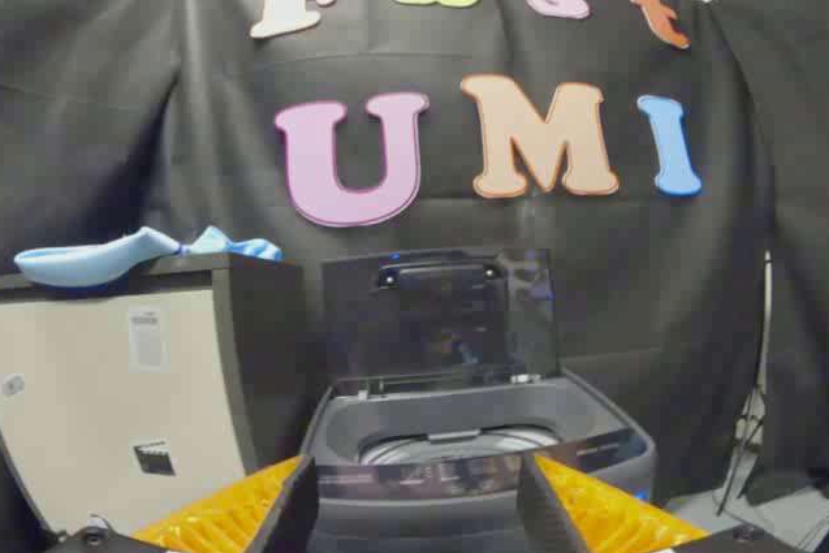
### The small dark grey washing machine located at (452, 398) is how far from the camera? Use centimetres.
60.2 centimetres, roughly.

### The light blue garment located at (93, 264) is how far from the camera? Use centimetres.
26.0 centimetres, roughly.

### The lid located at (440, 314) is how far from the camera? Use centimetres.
61.9 centimetres, roughly.

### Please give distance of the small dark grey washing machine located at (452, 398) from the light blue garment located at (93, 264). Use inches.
I get 19.5 inches.

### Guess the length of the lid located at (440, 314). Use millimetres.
Roughly 337 millimetres at its longest.

